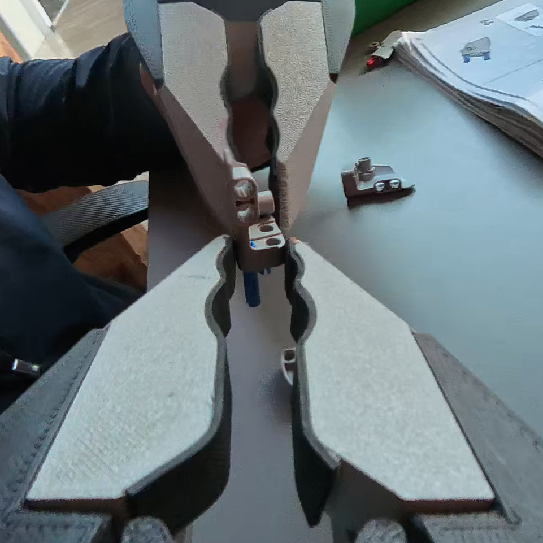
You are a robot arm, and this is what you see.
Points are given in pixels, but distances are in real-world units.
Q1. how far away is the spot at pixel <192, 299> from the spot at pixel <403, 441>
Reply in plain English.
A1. 2.2 inches or so.

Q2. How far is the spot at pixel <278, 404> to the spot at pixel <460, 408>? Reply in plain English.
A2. Roughly 4.8 inches in a straight line.

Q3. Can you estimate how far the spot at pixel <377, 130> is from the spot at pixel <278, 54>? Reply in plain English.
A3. About 5.8 inches.

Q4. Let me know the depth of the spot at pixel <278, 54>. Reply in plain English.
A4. 6.8 inches, roughly.

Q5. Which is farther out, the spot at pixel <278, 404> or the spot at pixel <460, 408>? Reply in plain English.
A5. The more distant is the spot at pixel <278, 404>.

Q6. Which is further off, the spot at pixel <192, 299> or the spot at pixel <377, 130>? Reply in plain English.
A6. The spot at pixel <377, 130> is more distant.

